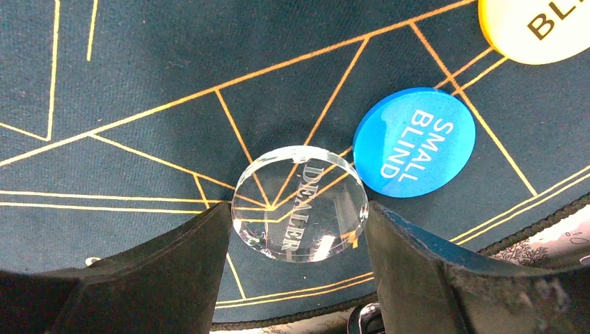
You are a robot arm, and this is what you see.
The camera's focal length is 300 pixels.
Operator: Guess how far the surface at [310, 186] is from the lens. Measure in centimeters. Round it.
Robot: 13 cm.
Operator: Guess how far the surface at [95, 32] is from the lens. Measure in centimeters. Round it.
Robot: 10 cm.
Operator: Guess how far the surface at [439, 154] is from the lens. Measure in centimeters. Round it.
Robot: 13 cm.
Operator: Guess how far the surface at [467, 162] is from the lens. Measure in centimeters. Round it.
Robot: 14 cm.
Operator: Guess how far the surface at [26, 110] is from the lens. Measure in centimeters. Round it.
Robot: 12 cm.
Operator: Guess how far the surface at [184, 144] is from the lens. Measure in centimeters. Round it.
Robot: 13 cm.
